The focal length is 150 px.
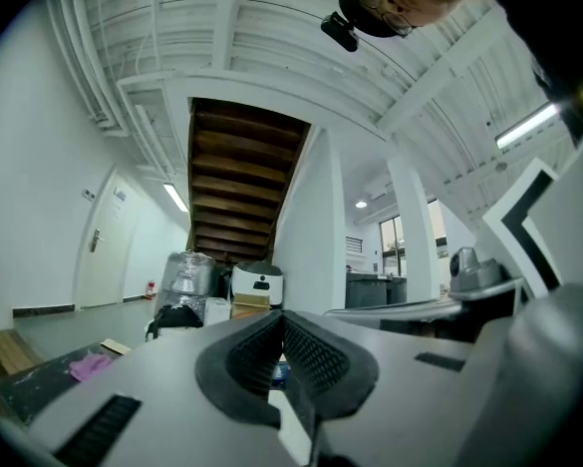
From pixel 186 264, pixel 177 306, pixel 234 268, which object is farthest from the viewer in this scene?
pixel 234 268

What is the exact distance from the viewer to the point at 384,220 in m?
6.840

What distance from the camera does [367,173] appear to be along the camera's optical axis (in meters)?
5.190

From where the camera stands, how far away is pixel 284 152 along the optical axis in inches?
63.61

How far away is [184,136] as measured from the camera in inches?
52.50

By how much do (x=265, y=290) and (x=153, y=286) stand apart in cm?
327.3

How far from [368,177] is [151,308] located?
7501 mm

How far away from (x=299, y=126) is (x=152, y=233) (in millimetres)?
3583

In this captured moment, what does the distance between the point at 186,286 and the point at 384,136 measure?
249.8cm

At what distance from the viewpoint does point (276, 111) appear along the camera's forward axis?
1167 millimetres

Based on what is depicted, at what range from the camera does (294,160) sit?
5.380 ft

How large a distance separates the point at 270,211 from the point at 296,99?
1.405 metres

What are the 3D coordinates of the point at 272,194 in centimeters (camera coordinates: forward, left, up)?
(193.2, 24.7, 52.2)

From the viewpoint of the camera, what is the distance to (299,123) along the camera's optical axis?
1.458 m

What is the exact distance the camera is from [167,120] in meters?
1.252

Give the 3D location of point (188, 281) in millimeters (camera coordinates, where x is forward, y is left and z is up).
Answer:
(1213, 978, -463)

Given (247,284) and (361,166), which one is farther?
(361,166)

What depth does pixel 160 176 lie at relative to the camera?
200.9 centimetres

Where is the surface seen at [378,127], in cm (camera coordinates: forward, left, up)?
(133.2, -95.8, 115.8)

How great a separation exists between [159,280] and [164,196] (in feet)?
7.198

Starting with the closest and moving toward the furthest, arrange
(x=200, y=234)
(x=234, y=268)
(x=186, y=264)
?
(x=186, y=264) → (x=234, y=268) → (x=200, y=234)

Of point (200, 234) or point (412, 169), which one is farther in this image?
point (200, 234)
